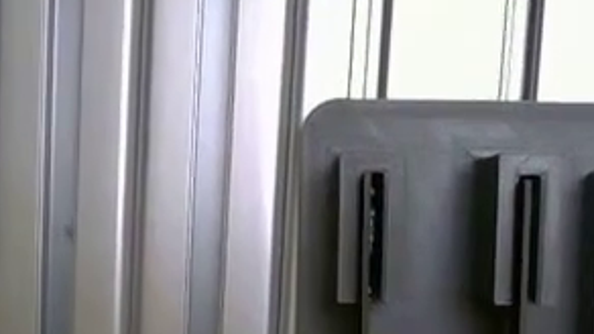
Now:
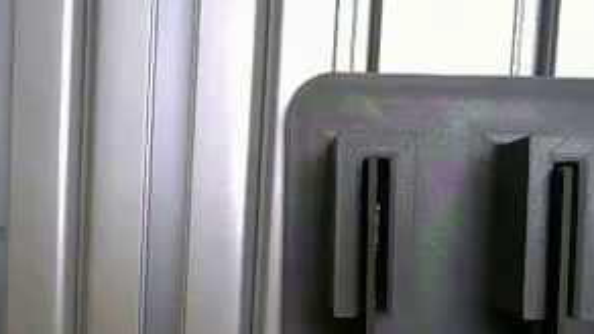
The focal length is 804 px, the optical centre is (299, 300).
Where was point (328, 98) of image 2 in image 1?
[335, 121]
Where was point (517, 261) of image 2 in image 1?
[494, 259]
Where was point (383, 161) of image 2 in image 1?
[377, 176]
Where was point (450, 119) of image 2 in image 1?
[437, 137]
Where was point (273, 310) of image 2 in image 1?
[295, 296]
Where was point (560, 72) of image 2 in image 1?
[538, 96]
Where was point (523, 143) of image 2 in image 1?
[495, 159]
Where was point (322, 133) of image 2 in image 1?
[330, 150]
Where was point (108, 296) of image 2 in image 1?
[159, 284]
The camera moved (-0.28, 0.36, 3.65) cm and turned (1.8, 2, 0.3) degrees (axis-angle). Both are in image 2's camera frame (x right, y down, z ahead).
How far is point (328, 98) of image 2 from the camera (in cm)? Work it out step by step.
Same point in image 1: (335, 121)
Lens distortion: small
Corrected for the turn = (335, 121) rotated by (-1.8, -2, -0.3) degrees = (306, 147)
Parallax in y = 147 - 98 = 49 px
Pixels from centre = 147 - 300 = -153 px
Depth = (focal length * move down - pixels from centre * move ahead) / parallax = (804 * 0.36 - (-153) * 3.65) / 49 = (289.44 - (-558.45)) / 49 = 847.89 / 49 = 17.3 cm
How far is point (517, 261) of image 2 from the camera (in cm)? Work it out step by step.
Same point in image 1: (494, 259)
Lens distortion: small
Corrected for the turn = (494, 259) rotated by (-1.8, -2, -0.3) degrees = (464, 284)
Parallax in x = 464 - 517 = -53 px
Pixels from centre = 464 - 299 = 165 px
Depth = (focal length * move right - pixels from centre * move ahead) / parallax = (804 * (-0.28) - 165 * 3.65) / (-53) = (-225.12 - 602.25) / (-53) = -827.37 / (-53) = 15.6 cm
